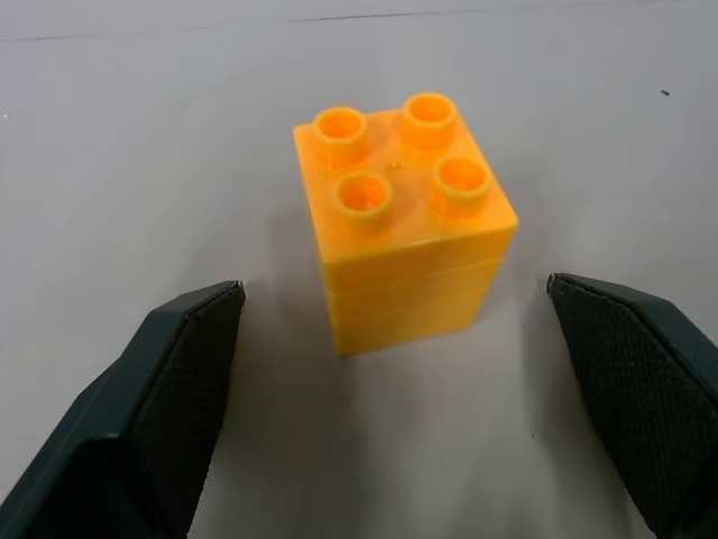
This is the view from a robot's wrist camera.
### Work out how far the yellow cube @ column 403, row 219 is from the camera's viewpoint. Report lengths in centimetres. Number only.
7.4

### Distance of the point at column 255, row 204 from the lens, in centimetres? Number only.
11.8

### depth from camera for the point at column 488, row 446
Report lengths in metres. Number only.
0.086

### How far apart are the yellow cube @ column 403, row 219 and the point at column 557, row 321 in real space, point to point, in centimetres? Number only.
5.2

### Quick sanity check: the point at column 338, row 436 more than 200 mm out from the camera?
No

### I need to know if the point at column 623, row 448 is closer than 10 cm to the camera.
Yes

